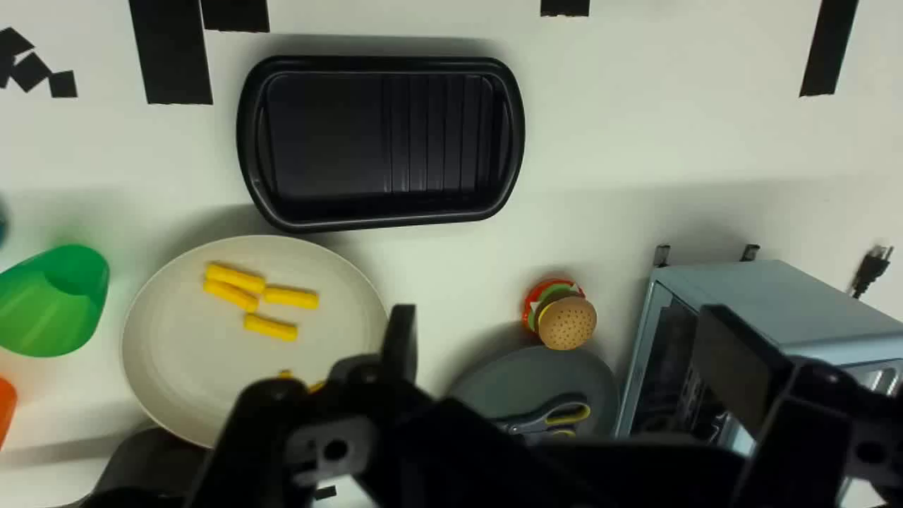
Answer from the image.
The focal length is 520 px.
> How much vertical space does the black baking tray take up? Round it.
0.03m.
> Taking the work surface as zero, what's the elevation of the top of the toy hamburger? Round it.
0.06m.
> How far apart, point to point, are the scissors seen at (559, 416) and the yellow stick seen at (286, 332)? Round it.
0.35m.
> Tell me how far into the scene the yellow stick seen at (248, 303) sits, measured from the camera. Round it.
0.49m.
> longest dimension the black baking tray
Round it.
0.25m.
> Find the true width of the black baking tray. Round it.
0.15m.
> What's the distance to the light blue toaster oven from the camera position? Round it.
0.51m.
